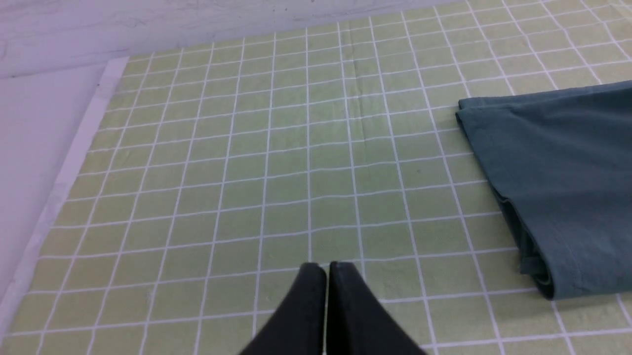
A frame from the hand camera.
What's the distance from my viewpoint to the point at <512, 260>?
About 37.2 cm.
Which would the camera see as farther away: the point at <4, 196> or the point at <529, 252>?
The point at <4, 196>.
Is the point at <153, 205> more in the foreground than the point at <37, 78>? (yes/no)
Yes.
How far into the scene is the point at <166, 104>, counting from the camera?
About 59.1 cm.
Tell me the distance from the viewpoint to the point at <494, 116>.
About 47.3 cm.
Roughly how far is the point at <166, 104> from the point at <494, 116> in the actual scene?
About 40.6 cm.
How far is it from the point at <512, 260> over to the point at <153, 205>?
About 35.2 cm.
